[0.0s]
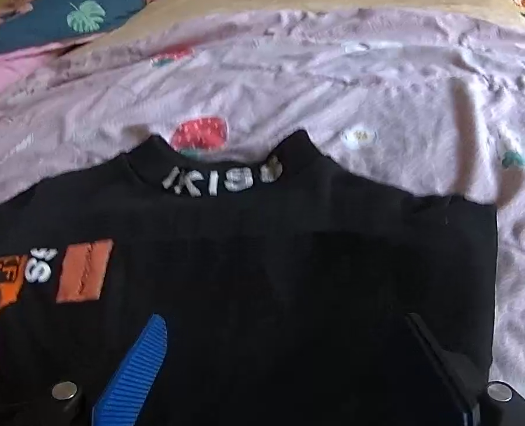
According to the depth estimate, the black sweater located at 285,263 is 203 millimeters from the camera.
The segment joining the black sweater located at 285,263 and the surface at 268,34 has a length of 417 millimeters.
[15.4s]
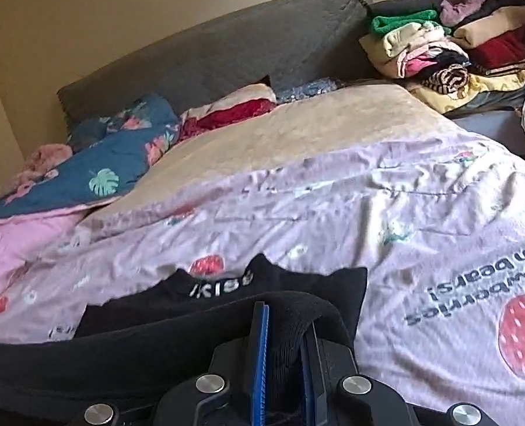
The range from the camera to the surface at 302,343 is 95 millimeters.
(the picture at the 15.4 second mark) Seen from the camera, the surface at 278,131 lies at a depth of 1291 millimeters.
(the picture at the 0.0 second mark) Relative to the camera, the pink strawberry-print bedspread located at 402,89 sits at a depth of 334 millimeters.
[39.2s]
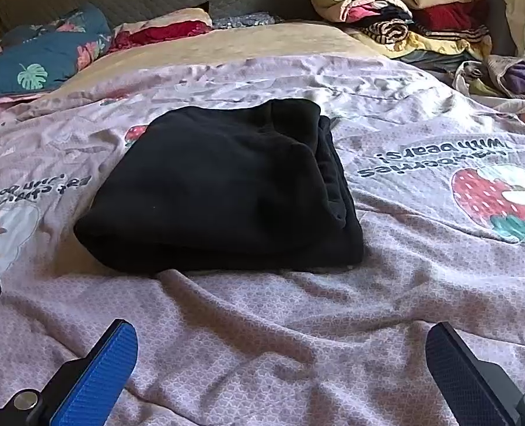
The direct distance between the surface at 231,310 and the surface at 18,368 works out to 156 millimeters.
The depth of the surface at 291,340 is 184 millimeters.
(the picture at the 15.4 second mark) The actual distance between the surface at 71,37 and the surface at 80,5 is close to 263 millimeters.
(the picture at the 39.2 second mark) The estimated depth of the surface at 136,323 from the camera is 211 millimeters.
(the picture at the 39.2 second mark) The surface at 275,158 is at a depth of 283 millimeters.
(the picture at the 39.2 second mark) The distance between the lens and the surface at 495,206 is 283 millimeters.
